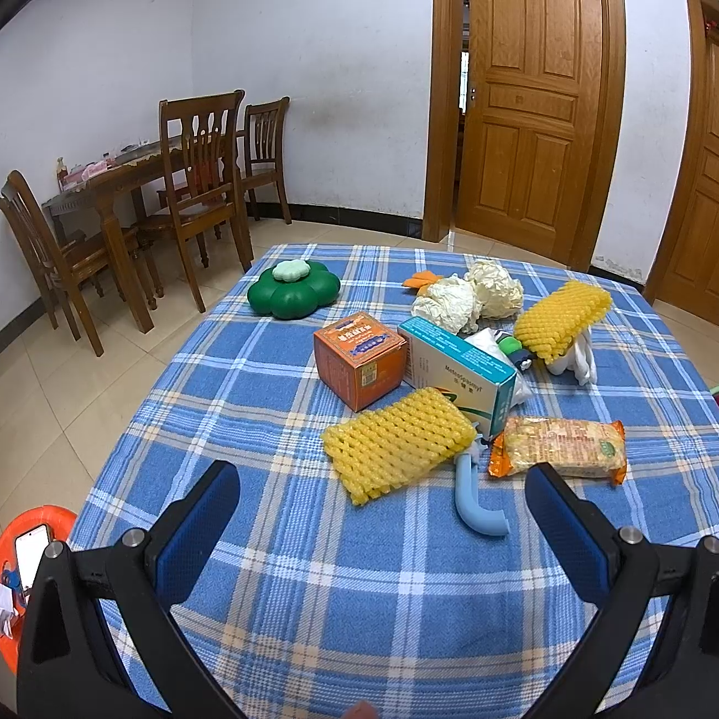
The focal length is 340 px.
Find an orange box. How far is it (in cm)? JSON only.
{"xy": [360, 358], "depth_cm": 21.3}
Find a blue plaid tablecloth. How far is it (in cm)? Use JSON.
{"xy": [290, 559], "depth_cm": 15.7}
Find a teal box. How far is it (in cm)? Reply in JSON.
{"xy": [456, 373], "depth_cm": 20.3}
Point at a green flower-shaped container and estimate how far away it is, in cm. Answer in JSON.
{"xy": [293, 287], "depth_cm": 31.6}
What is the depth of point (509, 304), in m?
0.299
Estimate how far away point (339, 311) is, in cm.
33.5
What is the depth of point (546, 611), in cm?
13.0
